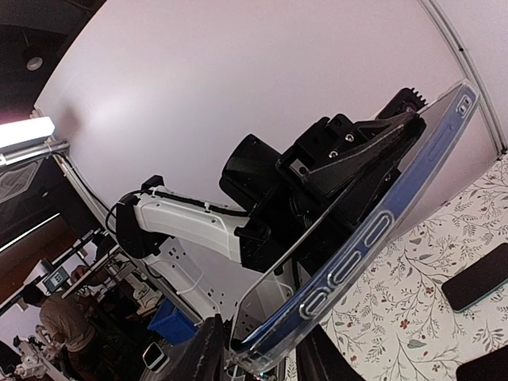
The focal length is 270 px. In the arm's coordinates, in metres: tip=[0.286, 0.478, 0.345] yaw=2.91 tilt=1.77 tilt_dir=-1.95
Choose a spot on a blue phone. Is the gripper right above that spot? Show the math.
Blue phone: at (413, 190)
Going straight down, the gripper lands: below the picture
Offset right in the picture ~ 0.073 m
Offset up in the picture ~ -0.005 m (measured in the arm's xy plane; from this camera angle, the point appears above the landing spot)
Picture right, in the arm's axes = (cos(yaw), sin(yaw)) = (cos(2.91), sin(2.91)) = (-0.973, 0.230)
Picture up, in the arm's axes = (-sin(yaw), cos(yaw)) = (-0.230, -0.973)
Move = offset right * picture right + offset up * picture up = 0.073 * (-0.973, 0.230) + (-0.005) * (-0.230, -0.973) = (-0.070, 0.022) m
Goal = tip + move = (0.286, 0.478) + (-0.070, 0.022) = (0.216, 0.500) m
Distance to move = sqrt((-0.070)**2 + 0.022**2) = 0.073 m
Lined up (within 0.02 m)? 0.073 >= 0.02, so no
